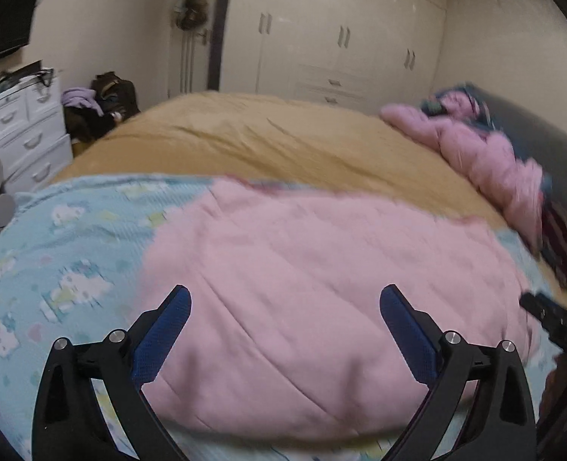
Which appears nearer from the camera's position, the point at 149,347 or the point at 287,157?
the point at 149,347

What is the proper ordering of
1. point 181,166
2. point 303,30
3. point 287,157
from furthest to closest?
point 303,30 > point 287,157 > point 181,166

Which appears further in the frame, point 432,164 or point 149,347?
point 432,164

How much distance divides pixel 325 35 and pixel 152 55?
6.678 ft

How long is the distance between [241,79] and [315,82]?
0.750 meters

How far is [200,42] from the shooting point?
182.0 cm

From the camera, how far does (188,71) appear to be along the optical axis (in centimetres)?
213.3

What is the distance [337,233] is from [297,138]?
1.876 feet

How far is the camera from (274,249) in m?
0.214

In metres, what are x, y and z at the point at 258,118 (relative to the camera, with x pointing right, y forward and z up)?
(-0.105, 0.881, 0.464)

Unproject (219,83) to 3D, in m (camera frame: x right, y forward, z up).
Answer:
(-0.662, 1.995, 1.509)

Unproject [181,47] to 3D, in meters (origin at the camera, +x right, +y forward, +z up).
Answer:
(-1.227, 1.950, 2.179)

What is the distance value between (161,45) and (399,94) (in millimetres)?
2967

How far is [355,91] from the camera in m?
2.073

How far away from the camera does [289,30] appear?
5.362ft

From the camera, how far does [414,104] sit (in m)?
2.115

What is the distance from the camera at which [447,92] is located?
1.051 metres

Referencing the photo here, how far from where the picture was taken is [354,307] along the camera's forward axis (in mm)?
175

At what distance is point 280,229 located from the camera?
23.5 centimetres

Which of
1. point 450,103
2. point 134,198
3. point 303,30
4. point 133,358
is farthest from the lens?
point 303,30

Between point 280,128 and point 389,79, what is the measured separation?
6.820ft

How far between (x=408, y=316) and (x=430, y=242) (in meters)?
0.206

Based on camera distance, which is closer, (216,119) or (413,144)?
(216,119)
